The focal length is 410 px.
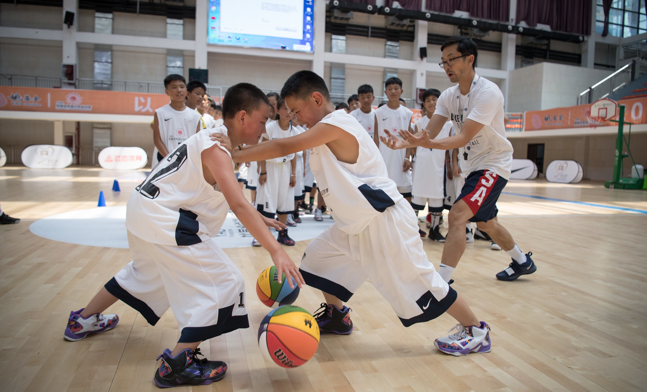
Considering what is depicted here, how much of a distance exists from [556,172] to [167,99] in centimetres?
1628

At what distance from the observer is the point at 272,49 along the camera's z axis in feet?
66.8

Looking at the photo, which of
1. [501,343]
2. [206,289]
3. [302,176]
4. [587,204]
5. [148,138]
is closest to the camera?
[206,289]

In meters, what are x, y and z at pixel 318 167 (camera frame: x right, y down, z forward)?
(-0.03, -0.14, 2.06)

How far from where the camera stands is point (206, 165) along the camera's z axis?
1775mm

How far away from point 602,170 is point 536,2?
10714 millimetres

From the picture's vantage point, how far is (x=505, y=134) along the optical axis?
287cm

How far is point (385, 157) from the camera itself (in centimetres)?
548

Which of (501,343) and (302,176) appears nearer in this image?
(501,343)

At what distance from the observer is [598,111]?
47.2ft

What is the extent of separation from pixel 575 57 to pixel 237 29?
20594 millimetres

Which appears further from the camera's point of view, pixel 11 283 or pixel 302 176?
pixel 302 176

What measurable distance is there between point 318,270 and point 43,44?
77.0ft

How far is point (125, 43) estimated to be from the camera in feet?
64.1

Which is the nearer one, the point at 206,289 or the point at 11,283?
the point at 206,289

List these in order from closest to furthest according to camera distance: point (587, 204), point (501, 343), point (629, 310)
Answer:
point (501, 343) < point (629, 310) < point (587, 204)

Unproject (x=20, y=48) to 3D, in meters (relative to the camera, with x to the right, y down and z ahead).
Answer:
(-14.68, -7.16, 19.67)

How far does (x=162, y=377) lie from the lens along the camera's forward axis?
5.59ft

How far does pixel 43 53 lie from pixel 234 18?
9.57 meters

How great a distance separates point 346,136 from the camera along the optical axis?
6.48ft

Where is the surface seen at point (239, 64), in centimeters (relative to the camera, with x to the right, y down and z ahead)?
(-443, -695, 2150)

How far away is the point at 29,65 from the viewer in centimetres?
1980

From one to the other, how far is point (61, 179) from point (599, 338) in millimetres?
13187
